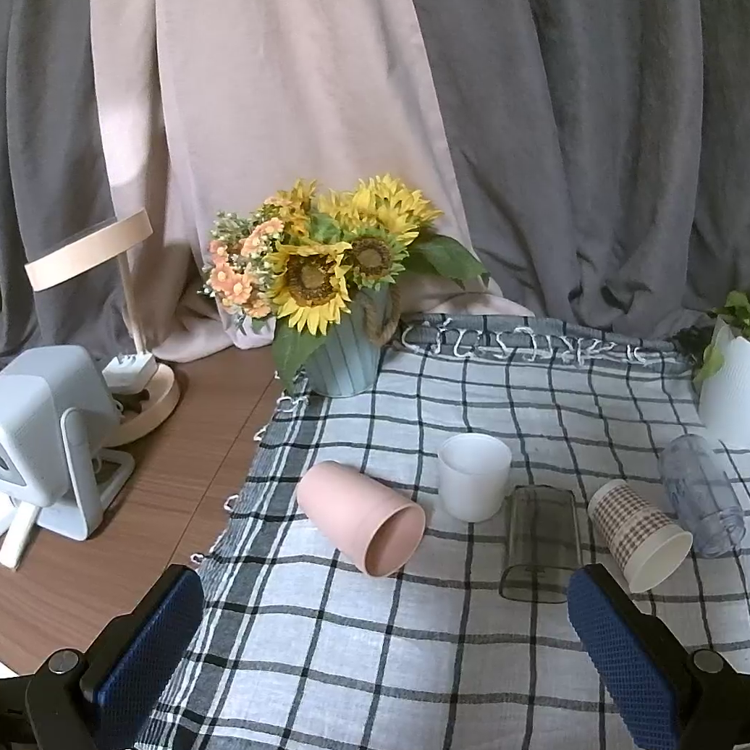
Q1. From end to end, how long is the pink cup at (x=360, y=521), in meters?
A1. 0.123 m

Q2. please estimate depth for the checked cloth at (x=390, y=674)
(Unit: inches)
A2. 12.3 in

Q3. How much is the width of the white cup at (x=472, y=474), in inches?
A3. 2.5 in

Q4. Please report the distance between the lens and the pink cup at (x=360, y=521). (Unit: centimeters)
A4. 34.7 cm

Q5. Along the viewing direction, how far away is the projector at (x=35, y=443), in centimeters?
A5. 33.1 cm

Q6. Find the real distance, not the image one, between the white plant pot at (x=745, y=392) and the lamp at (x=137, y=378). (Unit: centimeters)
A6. 82.0 cm

